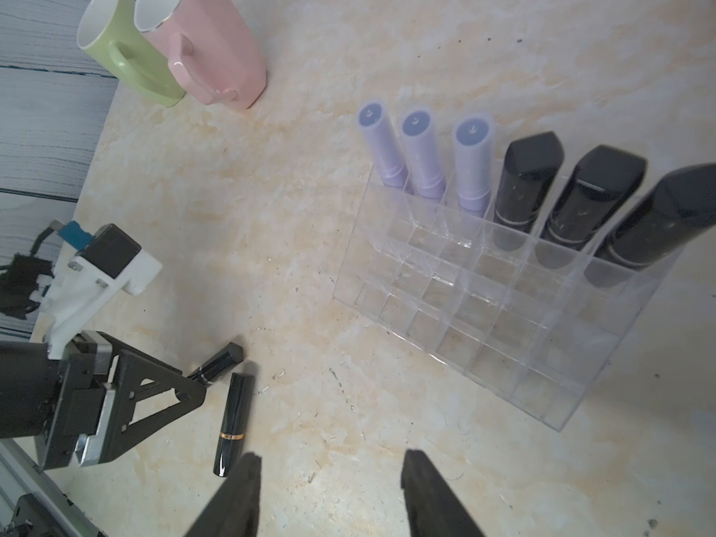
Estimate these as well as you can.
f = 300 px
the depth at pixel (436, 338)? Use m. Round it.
0.21 metres, roughly.
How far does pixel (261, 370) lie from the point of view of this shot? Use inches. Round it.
Looks like 10 inches.
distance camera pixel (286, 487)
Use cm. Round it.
About 23 centimetres.
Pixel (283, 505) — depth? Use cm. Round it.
The camera is 22 centimetres from pixel (283, 505).
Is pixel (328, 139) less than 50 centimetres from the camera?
Yes.
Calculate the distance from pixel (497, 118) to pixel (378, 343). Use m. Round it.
Just about 0.18 metres.
